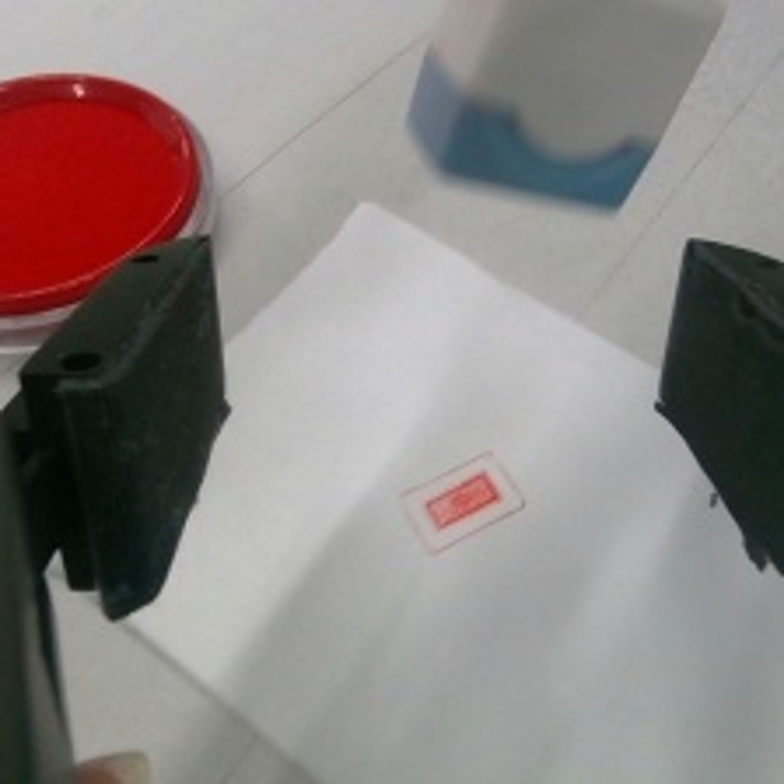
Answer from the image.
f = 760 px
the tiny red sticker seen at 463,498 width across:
12 millimeters
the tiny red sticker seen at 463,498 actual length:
21 millimeters
